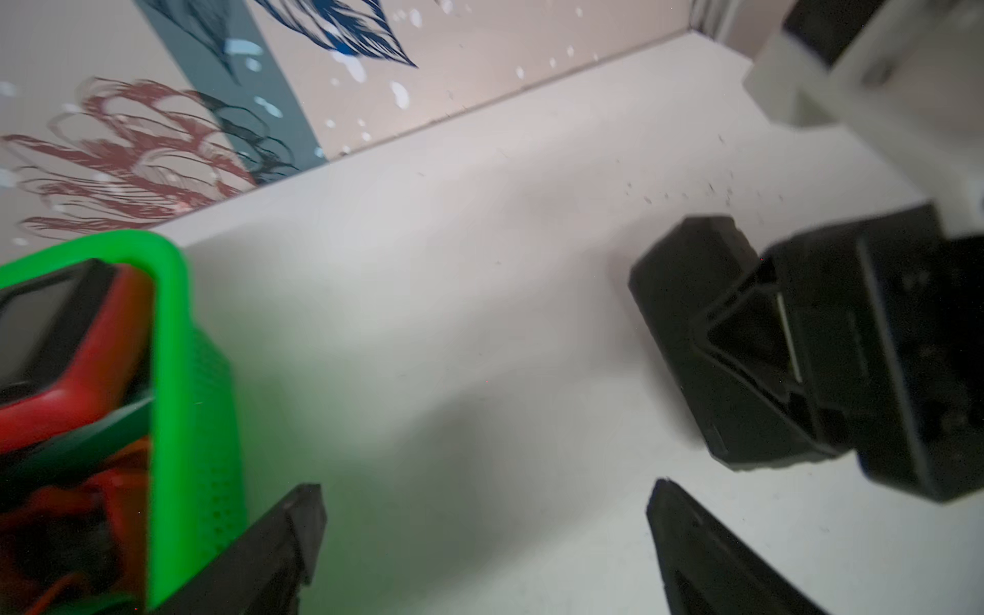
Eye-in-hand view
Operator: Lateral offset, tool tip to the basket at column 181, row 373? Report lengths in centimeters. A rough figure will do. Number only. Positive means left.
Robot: +14
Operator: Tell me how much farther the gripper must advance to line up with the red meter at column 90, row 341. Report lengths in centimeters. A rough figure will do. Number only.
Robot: 7
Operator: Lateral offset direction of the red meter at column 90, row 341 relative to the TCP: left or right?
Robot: left
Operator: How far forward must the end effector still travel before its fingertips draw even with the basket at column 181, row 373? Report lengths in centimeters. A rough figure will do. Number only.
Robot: 6
